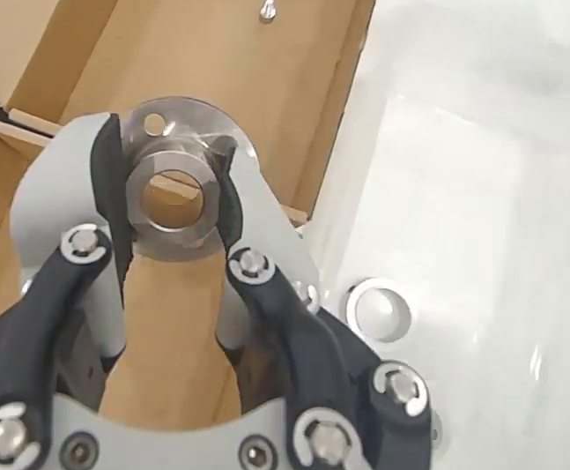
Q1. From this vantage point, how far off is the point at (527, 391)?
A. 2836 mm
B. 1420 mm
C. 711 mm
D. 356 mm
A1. D. 356 mm

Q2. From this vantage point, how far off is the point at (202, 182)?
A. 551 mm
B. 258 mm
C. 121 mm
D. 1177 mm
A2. C. 121 mm

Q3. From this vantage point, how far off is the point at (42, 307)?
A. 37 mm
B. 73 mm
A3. B. 73 mm

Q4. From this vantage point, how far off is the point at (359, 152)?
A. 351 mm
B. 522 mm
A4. A. 351 mm

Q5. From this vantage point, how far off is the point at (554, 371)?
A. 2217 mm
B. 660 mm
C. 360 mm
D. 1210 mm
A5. C. 360 mm

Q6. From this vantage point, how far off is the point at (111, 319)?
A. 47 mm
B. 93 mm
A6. B. 93 mm

